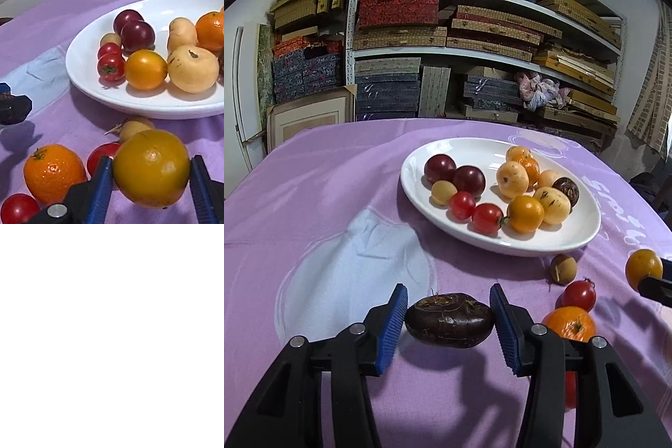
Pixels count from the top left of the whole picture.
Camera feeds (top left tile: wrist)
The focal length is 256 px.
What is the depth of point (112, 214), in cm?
16.6
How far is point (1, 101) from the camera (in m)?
0.181
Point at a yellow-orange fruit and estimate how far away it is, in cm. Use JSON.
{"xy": [151, 168], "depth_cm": 10.7}
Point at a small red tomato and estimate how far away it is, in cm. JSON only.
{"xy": [19, 209], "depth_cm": 14.7}
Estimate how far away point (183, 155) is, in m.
0.116
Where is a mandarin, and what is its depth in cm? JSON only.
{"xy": [55, 173], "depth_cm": 15.8}
